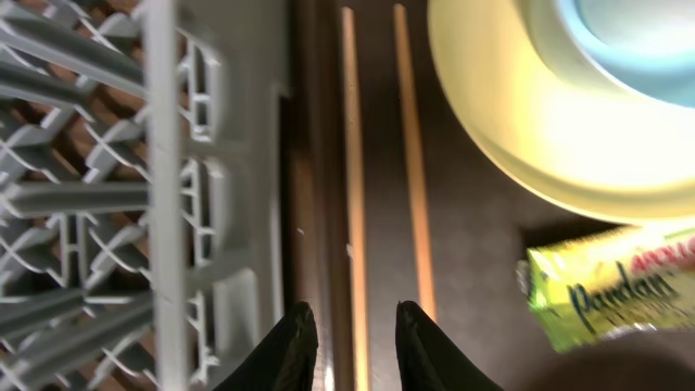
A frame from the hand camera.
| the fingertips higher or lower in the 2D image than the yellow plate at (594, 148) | lower |
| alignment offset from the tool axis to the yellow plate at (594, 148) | 117 millimeters right; 19 millimeters up |
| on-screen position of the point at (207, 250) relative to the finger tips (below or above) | above |
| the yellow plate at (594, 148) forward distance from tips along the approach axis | 89 millimeters |
